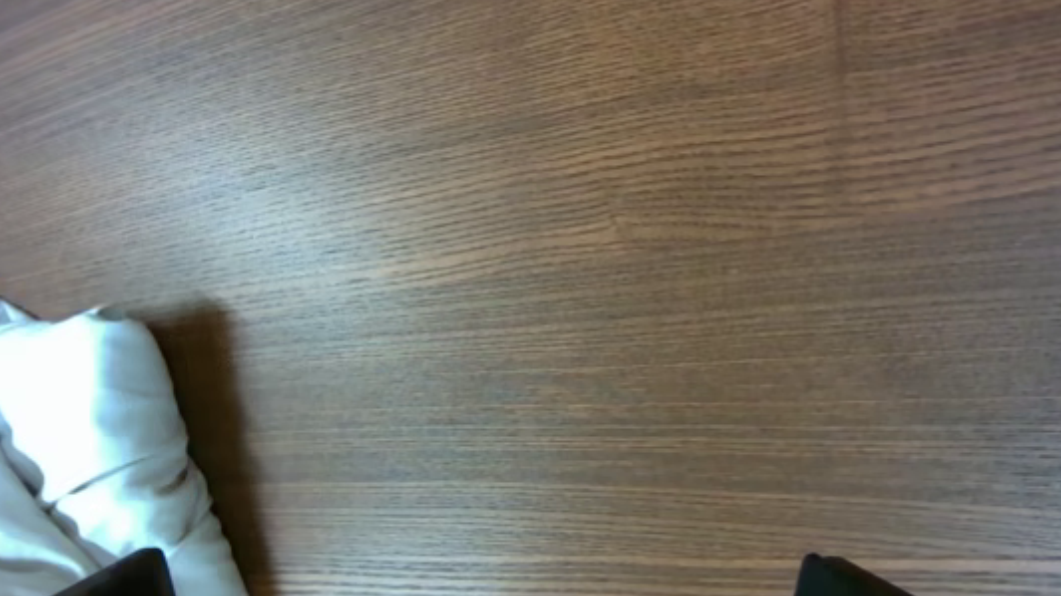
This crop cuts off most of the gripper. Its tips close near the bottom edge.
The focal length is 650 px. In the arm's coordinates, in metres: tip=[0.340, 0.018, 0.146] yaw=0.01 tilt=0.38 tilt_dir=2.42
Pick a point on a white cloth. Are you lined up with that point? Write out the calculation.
White cloth: pixel (32, 475)
Spot straight below the gripper: (619, 369)
Gap right in the picture ≈ -0.252 m
Gap up in the picture ≈ -0.057 m
Picture right, in the arm's axes = (cos(yaw), sin(yaw)) = (cos(0.01), sin(0.01)) = (1.000, 0.010)
Picture up, in the arm's axes = (-sin(yaw), cos(yaw)) = (-0.010, 1.000)
Move = gap right × picture right + gap up × picture up = -0.252 × (1.000, 0.010) + (-0.057) × (-0.010, 1.000) = (-0.251, -0.060) m
Target = tip + move = (0.340, 0.018) + (-0.251, -0.060) = (0.089, -0.042) m
Distance to move = √((-0.251)² + (-0.060)²) = 0.258 m
Lined up (within 0.02 m)? 0.258 ≥ 0.02, so no
